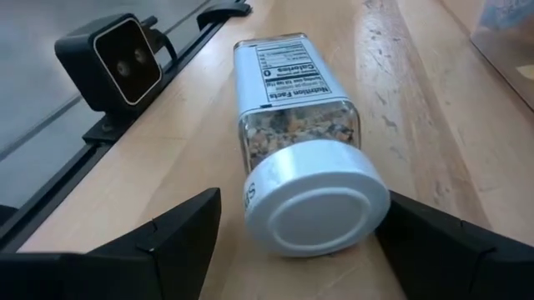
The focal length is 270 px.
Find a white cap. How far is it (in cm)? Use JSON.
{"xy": [318, 192], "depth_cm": 7.1}
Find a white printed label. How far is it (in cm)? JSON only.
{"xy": [294, 80], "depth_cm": 10.3}
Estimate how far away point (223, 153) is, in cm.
14.4
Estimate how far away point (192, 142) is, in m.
0.154
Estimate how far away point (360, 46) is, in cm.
22.2
